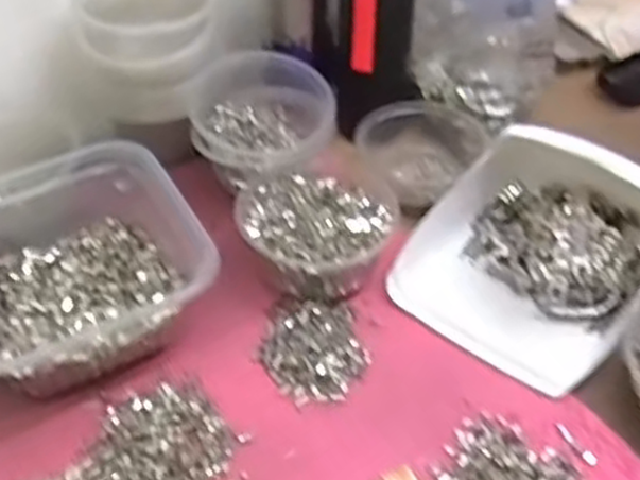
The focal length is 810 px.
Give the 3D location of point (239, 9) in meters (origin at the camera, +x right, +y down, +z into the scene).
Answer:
(-0.074, -0.212, 0.722)

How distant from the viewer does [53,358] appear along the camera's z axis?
0.503m

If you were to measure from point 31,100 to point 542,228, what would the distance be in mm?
435

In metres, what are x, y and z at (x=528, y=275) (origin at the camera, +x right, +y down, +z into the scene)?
(0.150, 0.025, 0.605)

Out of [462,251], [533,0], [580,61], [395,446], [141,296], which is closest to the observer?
[395,446]

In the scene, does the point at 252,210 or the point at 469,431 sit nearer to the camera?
the point at 469,431

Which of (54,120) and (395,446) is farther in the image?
(54,120)

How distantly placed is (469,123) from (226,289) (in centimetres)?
26.0

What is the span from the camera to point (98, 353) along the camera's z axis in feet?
1.691

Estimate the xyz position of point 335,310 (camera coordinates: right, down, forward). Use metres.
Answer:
(0.011, 0.049, 0.580)

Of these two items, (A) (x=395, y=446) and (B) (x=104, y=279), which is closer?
(A) (x=395, y=446)

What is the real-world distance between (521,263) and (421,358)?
0.110 metres

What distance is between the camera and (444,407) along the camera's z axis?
21.14 inches

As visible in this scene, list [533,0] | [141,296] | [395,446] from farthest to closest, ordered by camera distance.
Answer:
[533,0]
[141,296]
[395,446]

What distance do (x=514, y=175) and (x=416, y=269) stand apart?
13.1 centimetres

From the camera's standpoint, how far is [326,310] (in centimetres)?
56.9

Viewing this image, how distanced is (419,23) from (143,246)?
36.6 centimetres

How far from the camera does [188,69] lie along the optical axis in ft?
2.034

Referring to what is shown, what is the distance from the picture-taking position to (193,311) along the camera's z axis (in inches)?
22.62

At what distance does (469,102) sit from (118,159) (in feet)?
1.024

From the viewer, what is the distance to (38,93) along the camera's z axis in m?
0.678

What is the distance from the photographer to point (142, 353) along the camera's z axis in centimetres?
54.1

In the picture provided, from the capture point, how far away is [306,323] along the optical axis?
0.566 m
